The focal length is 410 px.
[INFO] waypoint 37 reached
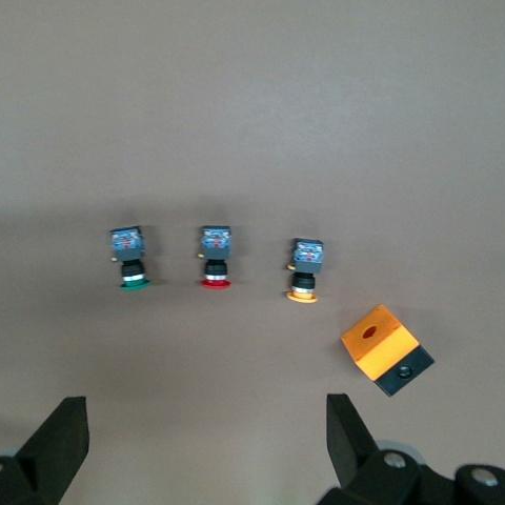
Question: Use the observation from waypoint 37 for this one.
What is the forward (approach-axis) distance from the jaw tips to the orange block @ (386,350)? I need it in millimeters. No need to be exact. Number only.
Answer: 305

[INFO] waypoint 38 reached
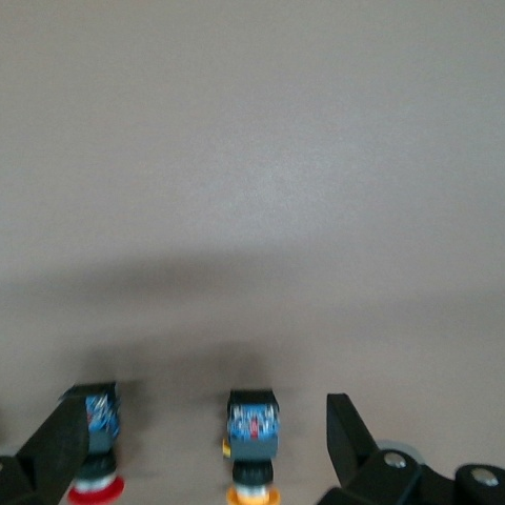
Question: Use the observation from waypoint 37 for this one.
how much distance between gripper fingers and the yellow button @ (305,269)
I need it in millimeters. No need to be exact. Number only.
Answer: 360

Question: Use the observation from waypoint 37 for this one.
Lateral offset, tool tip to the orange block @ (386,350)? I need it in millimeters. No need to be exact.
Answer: right: 194

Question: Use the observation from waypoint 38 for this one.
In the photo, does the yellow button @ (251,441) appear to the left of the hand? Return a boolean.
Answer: False

